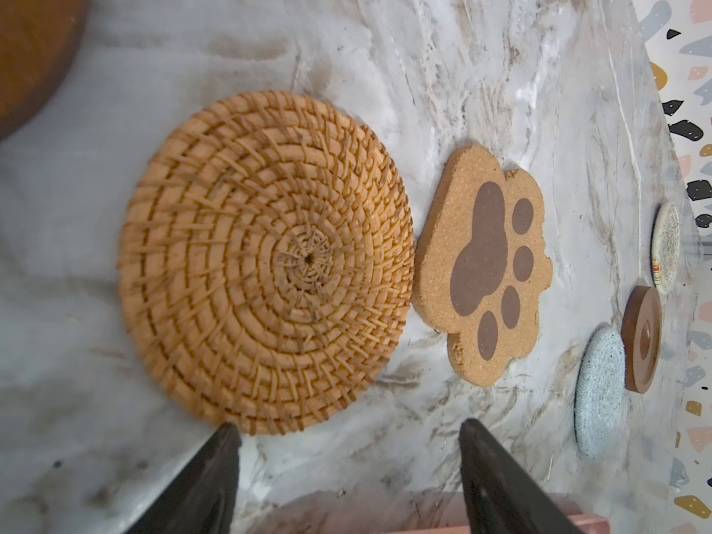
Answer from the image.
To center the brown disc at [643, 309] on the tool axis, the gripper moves 31.6 cm to the right and 11.7 cm down.
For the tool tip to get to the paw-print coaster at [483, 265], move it 7.3 cm to the right, 0.5 cm up and 9.2 cm forward.
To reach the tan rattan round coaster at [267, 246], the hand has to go left.
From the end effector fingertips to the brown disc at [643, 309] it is 40.4 cm.
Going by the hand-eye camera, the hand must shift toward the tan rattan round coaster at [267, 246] up.
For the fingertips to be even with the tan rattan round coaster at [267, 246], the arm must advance 3.4 cm.
